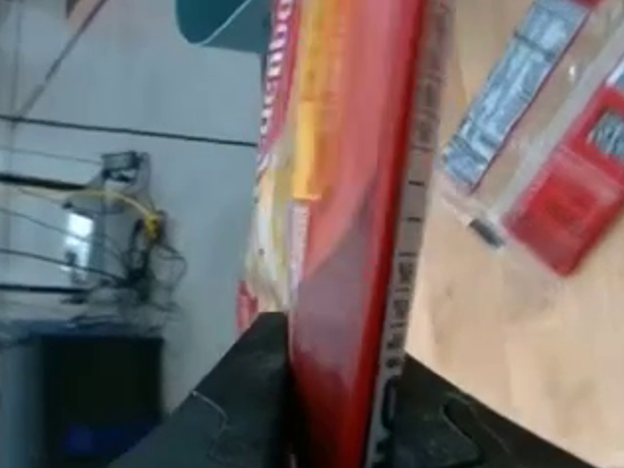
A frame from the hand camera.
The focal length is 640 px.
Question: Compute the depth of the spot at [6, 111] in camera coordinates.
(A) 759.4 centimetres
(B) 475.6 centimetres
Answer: (B) 475.6 centimetres

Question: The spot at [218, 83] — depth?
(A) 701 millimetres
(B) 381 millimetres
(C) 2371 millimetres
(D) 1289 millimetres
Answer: (C) 2371 millimetres

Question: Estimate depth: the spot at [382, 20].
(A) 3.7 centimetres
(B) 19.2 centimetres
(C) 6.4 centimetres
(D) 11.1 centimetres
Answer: (C) 6.4 centimetres

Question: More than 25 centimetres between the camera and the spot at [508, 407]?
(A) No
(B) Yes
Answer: (B) Yes

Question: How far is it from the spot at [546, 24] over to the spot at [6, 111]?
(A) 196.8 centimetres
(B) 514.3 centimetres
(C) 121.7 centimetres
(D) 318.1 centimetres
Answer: (B) 514.3 centimetres

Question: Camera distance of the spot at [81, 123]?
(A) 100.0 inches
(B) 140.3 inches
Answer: (B) 140.3 inches

